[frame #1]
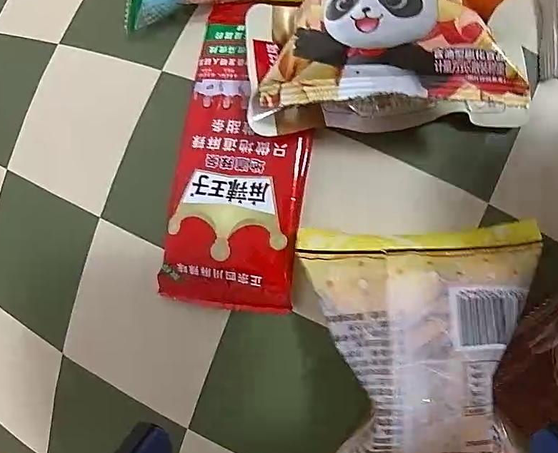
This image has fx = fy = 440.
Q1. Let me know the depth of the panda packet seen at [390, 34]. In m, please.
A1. roughly 0.123 metres

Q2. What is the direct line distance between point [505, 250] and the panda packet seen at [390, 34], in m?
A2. roughly 0.085 metres

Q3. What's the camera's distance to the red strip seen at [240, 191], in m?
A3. roughly 0.175 metres

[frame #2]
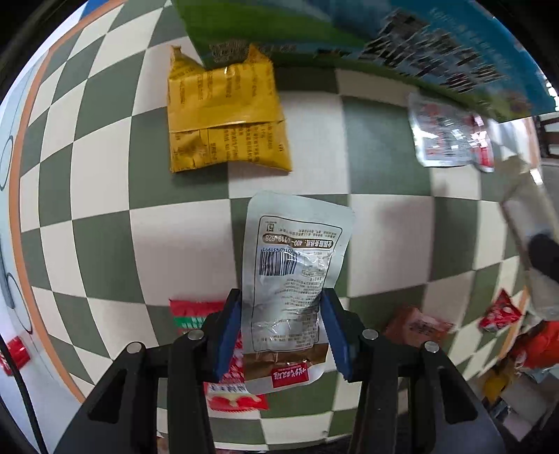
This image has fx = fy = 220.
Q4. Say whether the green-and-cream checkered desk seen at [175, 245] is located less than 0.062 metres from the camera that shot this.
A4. nope

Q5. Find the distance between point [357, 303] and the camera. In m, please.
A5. roughly 0.134 metres

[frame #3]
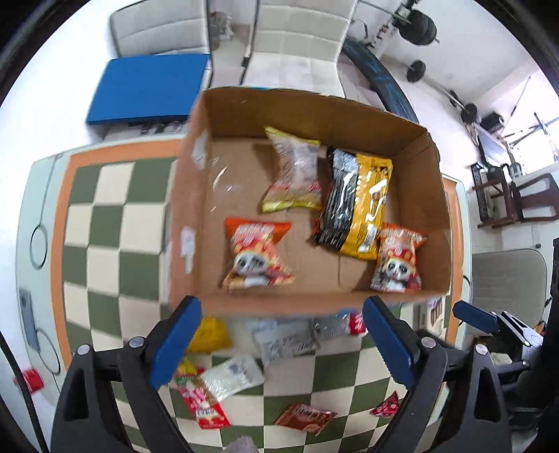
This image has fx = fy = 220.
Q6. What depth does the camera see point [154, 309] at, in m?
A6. roughly 0.266 metres

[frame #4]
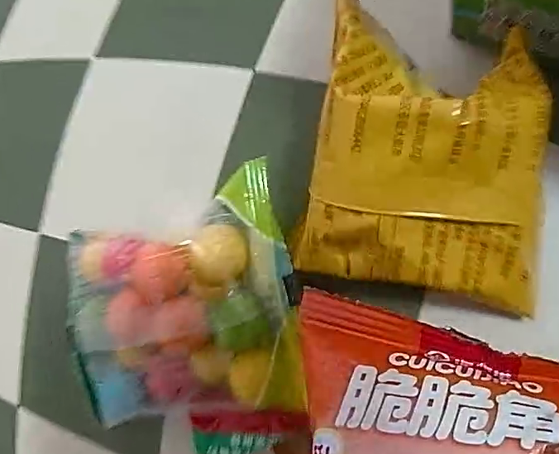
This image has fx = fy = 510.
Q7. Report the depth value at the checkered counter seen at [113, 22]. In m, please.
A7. roughly 0.200 metres

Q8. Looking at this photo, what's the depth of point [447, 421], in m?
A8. roughly 0.086 metres

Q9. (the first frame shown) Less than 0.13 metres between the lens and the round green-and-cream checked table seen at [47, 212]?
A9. nope

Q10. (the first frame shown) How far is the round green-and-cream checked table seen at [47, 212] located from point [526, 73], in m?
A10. roughly 0.234 metres

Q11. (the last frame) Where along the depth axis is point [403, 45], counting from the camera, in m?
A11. roughly 0.160 metres

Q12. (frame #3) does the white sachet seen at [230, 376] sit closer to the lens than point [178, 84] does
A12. yep

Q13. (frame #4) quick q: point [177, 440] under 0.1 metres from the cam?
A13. nope

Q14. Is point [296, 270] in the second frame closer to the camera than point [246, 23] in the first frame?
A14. yep

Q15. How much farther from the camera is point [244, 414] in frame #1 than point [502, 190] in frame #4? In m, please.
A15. 0.062 metres

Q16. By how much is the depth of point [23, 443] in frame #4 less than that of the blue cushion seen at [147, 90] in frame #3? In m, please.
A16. 0.304 metres

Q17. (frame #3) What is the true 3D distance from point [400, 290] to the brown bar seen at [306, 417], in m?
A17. roughly 0.257 metres

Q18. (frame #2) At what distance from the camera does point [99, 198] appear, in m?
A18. roughly 0.114 metres

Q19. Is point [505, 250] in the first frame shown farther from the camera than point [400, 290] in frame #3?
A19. nope

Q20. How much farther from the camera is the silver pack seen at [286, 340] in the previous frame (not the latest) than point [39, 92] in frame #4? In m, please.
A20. 0.061 metres

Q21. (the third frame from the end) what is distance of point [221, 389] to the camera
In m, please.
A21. roughly 0.143 metres

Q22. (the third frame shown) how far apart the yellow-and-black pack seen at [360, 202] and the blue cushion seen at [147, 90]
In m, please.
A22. roughly 0.752 metres

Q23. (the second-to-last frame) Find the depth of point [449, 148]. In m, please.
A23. roughly 1.347 metres

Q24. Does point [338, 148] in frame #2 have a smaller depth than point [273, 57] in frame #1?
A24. yep

